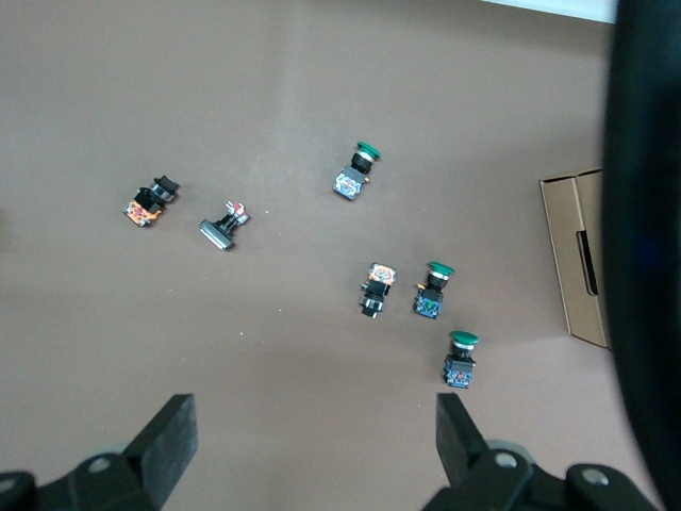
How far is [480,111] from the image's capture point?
608 millimetres

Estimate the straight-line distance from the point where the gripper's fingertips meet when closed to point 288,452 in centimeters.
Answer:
52.6

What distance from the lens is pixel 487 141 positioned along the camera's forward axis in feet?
2.006

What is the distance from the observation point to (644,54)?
221 millimetres

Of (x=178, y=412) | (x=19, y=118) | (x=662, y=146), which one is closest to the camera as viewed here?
(x=178, y=412)

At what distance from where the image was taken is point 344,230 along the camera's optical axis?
2.001 feet

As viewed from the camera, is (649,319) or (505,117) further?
(505,117)

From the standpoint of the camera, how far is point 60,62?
0.581 meters

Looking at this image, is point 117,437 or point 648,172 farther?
point 117,437

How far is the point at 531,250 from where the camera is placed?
624mm

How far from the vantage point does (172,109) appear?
0.590 m

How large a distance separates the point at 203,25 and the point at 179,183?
0.230 m

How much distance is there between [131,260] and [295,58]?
0.379m

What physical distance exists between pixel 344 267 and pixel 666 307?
0.423 meters

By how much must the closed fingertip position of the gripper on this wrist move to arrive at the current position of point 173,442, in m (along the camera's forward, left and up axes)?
(-0.033, 0.043, 0.000)

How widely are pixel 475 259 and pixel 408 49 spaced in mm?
325

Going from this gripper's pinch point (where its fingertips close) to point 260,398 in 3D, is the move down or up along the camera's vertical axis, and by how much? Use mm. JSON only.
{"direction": "down", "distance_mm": 154}

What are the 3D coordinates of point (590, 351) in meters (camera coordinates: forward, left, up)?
(0.637, -0.385, -0.148)

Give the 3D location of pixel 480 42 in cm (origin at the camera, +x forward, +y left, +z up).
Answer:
(60.2, -20.2, 31.7)

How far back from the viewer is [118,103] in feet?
1.925

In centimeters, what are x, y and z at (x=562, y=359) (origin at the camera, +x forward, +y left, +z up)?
(63.6, -34.1, -15.9)

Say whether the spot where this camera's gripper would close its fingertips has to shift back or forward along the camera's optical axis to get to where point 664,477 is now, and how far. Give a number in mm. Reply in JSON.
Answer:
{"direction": "forward", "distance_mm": 78}

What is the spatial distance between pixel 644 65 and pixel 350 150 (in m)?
0.415

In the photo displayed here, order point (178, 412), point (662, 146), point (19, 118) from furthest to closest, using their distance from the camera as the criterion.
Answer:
point (19, 118)
point (662, 146)
point (178, 412)

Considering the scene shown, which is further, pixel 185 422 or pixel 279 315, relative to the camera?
pixel 279 315

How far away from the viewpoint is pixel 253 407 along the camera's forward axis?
24.43 inches

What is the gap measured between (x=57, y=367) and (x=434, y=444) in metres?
0.579
